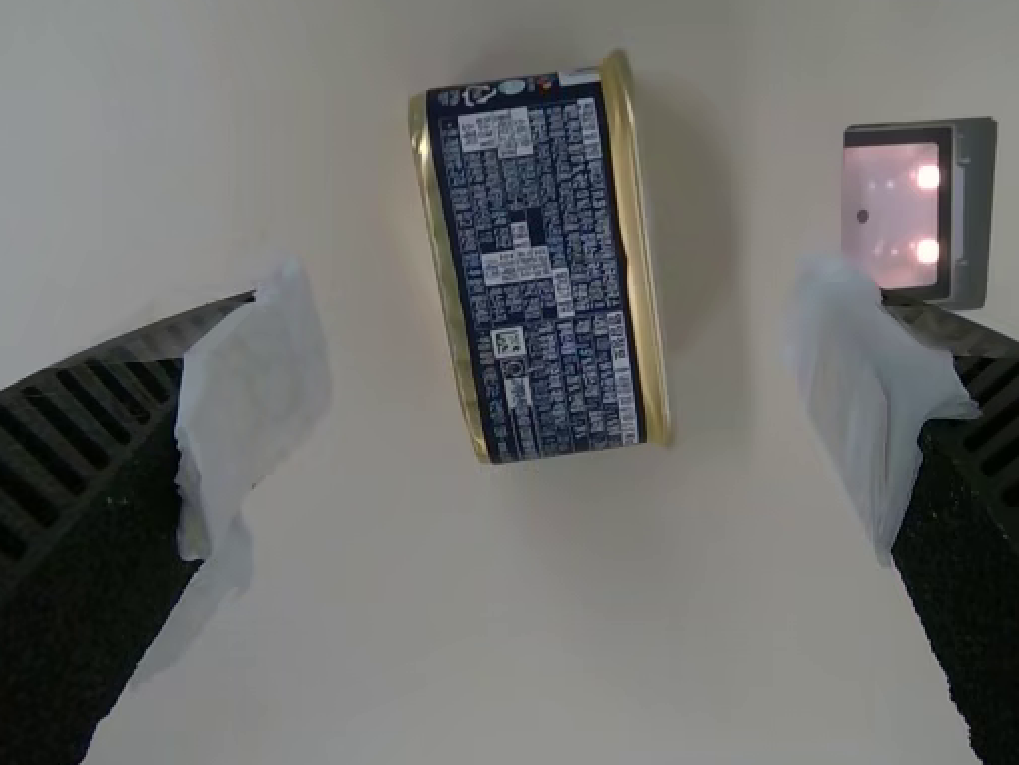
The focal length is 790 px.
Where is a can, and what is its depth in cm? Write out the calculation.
Position in the image: (525, 159)
Edges: (517, 77), (564, 453)
Span in pixels = √((564 − 517)² + (453 − 77)²) = 379 px
Real span ≈ 9.0 cm
Depth = focal length × real span / span in pixels = 790 × 9.0 / 379 = 18.8 cm
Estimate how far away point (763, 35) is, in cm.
22.5
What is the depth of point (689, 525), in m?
0.257
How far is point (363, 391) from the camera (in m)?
0.230
